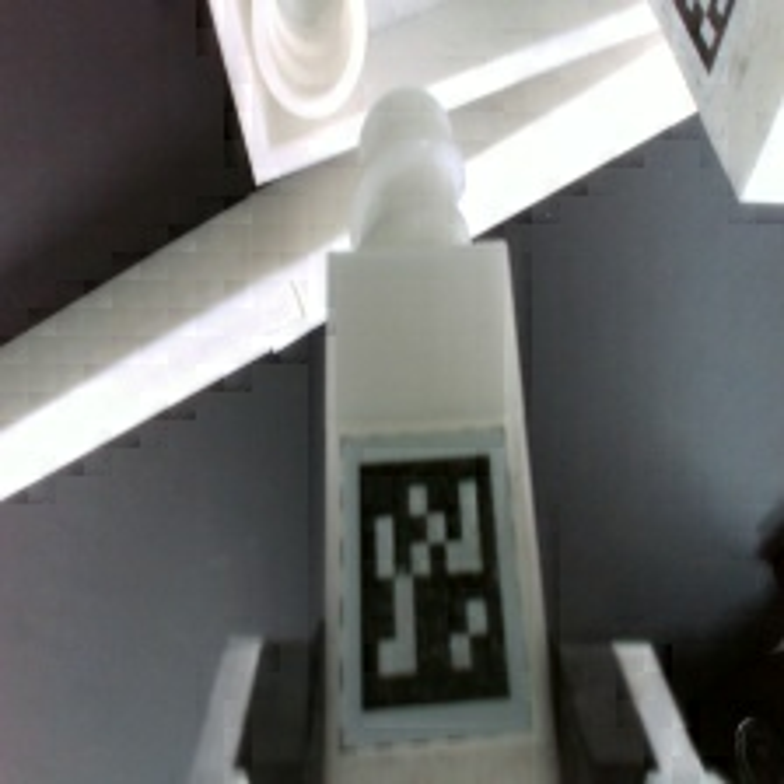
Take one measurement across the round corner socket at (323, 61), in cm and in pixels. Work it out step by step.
Actual span ≈ 3.1 cm
Edge pixels: (257, 61), (362, 61)
Span in the image = 362 - 257 = 105 px
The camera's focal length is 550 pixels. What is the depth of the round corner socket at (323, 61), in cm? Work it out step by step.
Depth = focal length * actual span / span in the image = 550 * 3.1 / 105 = 16.2 cm
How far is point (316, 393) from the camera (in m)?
0.28
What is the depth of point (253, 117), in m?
0.17
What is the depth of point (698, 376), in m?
0.31
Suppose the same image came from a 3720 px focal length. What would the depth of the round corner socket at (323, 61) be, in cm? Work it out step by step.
Depth = focal length * actual span / span in the image = 3720 * 3.1 / 105 = 109.8 cm
